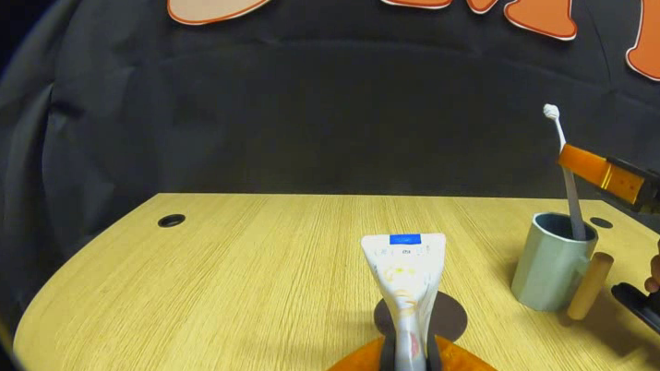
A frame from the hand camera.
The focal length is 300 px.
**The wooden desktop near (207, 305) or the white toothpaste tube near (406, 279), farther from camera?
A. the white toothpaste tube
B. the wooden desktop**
B.

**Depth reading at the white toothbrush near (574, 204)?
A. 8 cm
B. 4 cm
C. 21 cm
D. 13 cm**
C.

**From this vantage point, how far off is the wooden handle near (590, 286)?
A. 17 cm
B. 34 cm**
A.

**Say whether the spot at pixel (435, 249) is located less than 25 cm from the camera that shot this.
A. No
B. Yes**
B.

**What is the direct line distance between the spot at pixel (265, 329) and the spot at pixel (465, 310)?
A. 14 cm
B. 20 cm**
B.

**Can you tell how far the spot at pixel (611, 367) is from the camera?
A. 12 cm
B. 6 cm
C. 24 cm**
A.

